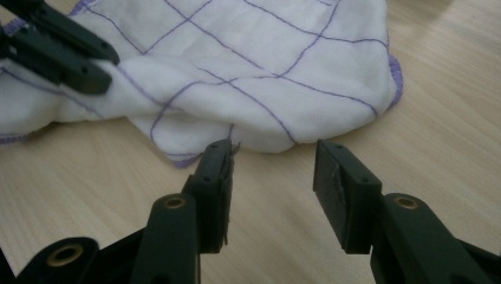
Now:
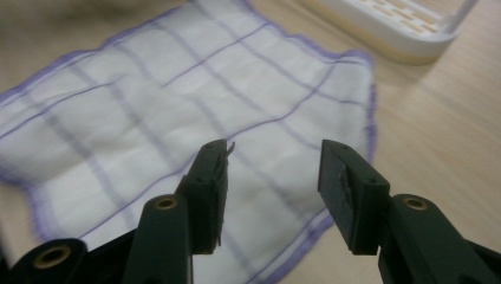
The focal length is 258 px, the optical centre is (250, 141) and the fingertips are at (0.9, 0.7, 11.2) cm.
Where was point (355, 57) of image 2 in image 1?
out of view
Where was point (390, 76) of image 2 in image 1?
[404, 13]
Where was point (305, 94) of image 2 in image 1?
[309, 40]
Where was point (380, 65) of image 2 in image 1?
[392, 2]
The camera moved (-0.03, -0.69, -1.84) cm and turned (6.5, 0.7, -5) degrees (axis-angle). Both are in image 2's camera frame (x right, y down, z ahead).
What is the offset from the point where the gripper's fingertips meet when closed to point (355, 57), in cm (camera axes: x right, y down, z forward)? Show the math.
Same point in image 1: out of view, so can't triangulate
Estimated depth ≈ 23.4 cm
Right of the camera = (x - centre x) * depth / focal length = (355 - 250) * 23.4 / 258 = 9.5 cm
Down from the camera = (y - centre y) * depth / focal length = (57 - 141) * 23.4 / 258 = -7.6 cm
From the fingertips = (right, down, depth) - fingertips = (9.5, -7.6, 23.4) - (0.9, 0.7, 11.2) = (8.6, -8.3, 12.2) cm
Between the fingers? no
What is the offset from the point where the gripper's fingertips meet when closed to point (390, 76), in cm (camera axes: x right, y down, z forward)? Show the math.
Same point in image 1: (404, 13)
Lens distortion: small
Corrected for the turn = (404, 13) rotated by (-6.5, -0.7, 5) degrees = (402, 61)
Disparity in y = 61 - 76 = -15 px
Pixels from centre = 61 - 141 = -80 px
Depth = (focal length * move down - pixels from centre * move ahead) / disparity = (258 * (-0.69) - (-80) * (-1.84)) / (-15) = (-178.02 - 147.2) / (-15) = -325.22 / (-15) = 21.7 cm
Right of the camera ≈ 11.9 cm
Down from the camera ≈ -5.6 cm
From the fingertips = (right, down, depth) - fingertips = (11.9, -5.6, 21.7) - (0.9, 0.7, 11.2) = (11.0, -6.3, 10.5) cm
Between the fingers? no
